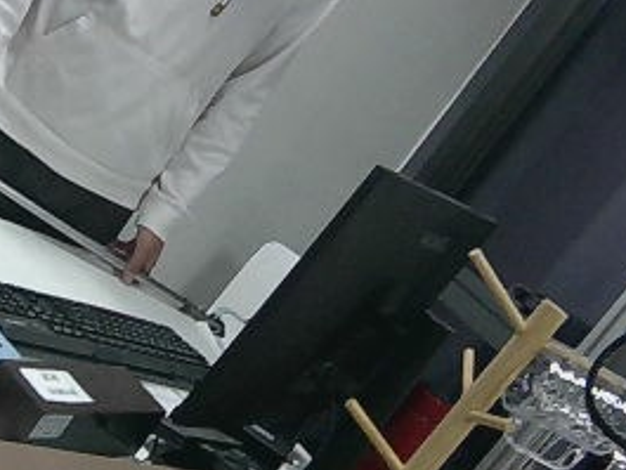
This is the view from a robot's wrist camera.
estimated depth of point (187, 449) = 126.8 centimeters
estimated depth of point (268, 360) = 111.3 centimeters
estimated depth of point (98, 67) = 163.0 centimeters
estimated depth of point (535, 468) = 119.0 centimeters
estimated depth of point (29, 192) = 167.7 centimeters
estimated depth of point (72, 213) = 172.3 centimeters
